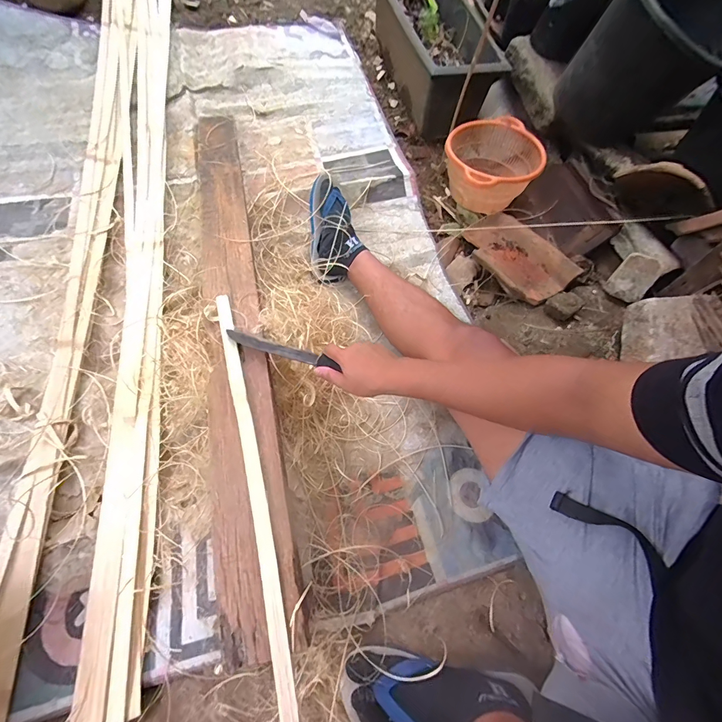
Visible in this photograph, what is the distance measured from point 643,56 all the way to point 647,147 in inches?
12.28

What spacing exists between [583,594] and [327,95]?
1.369 metres

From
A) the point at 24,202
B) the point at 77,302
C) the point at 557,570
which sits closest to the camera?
the point at 557,570

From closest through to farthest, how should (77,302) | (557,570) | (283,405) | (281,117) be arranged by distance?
(557,570), (283,405), (77,302), (281,117)

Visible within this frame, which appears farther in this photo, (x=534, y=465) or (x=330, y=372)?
(x=330, y=372)

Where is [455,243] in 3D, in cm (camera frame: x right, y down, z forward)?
(24.7, -30.6, 96.1)

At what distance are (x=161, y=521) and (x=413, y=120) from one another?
121.5 cm

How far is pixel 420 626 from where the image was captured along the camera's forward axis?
1.831ft

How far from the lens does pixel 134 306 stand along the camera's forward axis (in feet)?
2.595

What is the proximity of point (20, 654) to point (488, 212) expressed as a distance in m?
1.253

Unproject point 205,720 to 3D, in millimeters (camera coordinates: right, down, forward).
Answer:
(-211, 487, 498)

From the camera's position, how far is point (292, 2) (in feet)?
4.331

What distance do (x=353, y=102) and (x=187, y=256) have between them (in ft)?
2.370

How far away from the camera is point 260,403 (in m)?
0.605

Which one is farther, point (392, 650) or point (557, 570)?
point (392, 650)

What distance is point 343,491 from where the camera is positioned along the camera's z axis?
62.4 centimetres

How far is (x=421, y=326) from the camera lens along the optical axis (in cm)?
69.5

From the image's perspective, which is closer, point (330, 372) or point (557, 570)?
point (557, 570)

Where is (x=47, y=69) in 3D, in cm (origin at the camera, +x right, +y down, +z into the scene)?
(-93.2, -86.6, 109.1)

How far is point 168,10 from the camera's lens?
1.186 m

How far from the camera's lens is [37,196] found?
960 mm

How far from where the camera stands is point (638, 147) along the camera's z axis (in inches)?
38.66

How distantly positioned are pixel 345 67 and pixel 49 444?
1.352 m
